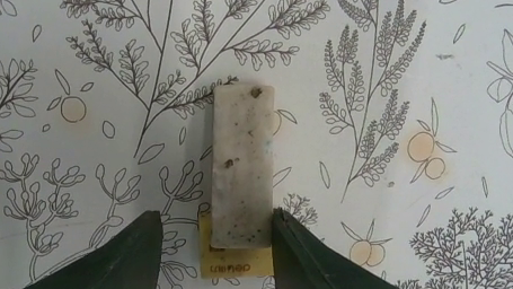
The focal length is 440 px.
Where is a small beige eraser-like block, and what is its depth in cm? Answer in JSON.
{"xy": [242, 174], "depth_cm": 14.6}
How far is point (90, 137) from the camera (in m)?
0.158
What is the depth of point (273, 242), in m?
0.140
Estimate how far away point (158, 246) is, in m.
0.138
